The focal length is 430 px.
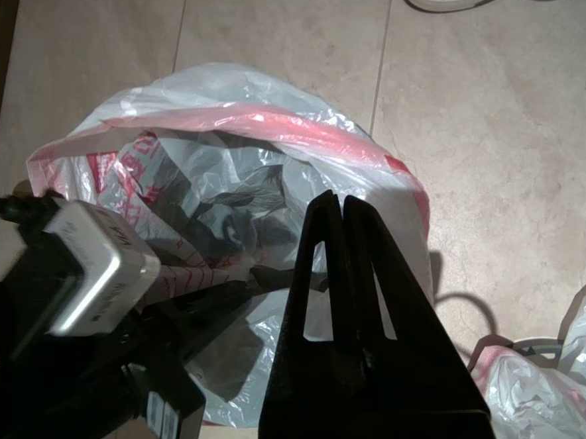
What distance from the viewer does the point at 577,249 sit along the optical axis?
0.497 meters

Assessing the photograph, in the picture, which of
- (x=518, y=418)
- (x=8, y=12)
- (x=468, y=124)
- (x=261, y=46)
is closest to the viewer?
(x=518, y=418)

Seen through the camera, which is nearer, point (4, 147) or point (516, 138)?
point (516, 138)

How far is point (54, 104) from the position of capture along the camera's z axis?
0.695m

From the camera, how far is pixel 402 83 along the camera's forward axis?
1.812 ft

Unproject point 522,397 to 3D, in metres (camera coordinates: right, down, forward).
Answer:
(0.260, 0.202, 0.464)

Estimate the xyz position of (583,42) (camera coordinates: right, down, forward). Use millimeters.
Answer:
(351, -215, 499)

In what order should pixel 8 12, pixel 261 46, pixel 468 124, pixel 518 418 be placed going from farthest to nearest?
pixel 8 12 > pixel 261 46 > pixel 468 124 > pixel 518 418

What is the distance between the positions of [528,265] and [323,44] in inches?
15.45

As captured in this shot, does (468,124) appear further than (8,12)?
No

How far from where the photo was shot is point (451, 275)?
1.747ft

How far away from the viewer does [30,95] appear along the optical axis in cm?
70.9

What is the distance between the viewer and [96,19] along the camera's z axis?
0.678 meters

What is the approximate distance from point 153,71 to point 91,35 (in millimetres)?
129

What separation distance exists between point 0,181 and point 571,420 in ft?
2.805

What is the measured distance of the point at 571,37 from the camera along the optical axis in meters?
0.503

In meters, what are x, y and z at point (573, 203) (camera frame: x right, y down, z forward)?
(0.339, -0.019, 0.499)

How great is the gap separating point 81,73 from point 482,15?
59.2 cm

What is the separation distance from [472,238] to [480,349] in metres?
0.139

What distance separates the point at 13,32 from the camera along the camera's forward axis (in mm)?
722

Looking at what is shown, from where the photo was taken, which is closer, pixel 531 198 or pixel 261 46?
pixel 531 198

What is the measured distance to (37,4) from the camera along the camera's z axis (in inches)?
27.92

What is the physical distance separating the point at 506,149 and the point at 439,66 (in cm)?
13.6
